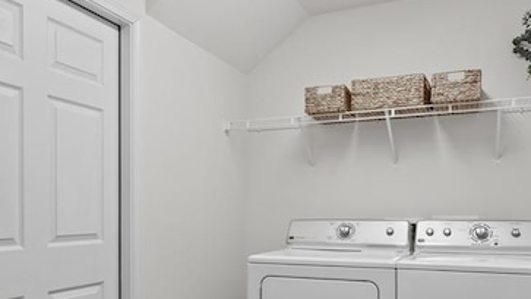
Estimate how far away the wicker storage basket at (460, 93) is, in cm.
237.1
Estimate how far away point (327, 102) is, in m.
2.63
